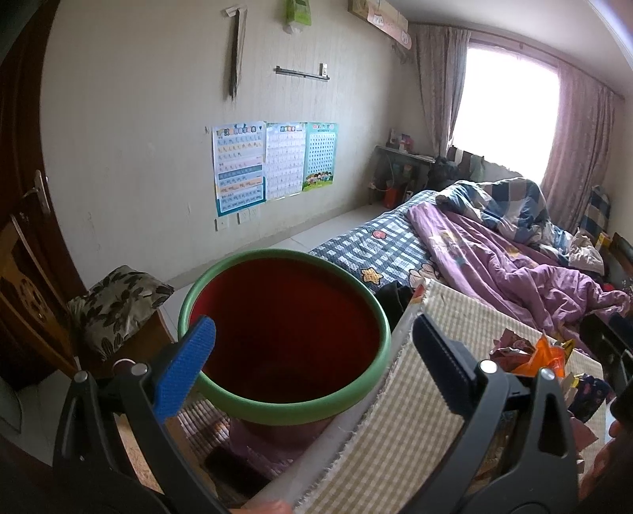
- Is the red bin at pixel (285, 336) less than 0.3 m away from where the picture was taken? True or false?
- False
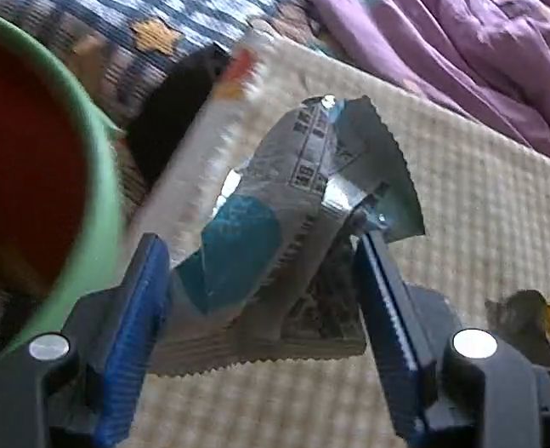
- Is the spot at (279, 313) less than 0.19 m away from where the picture was taken? True or false?
- True
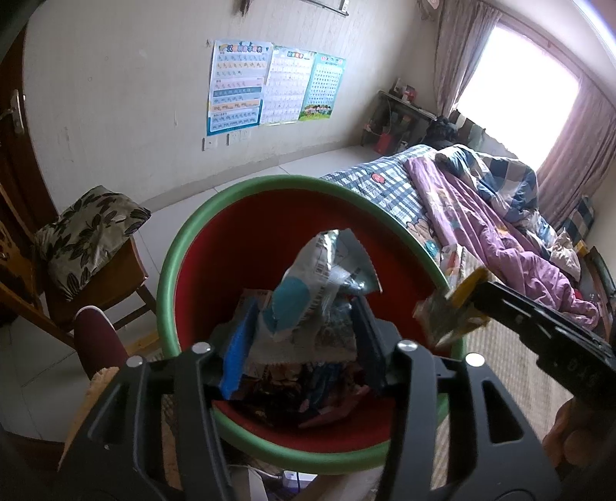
- Is the crumpled white-and-teal snack wrapper at pixel (308, 297) less than 0.2 m away from where the picture was taken? True or false?
- True
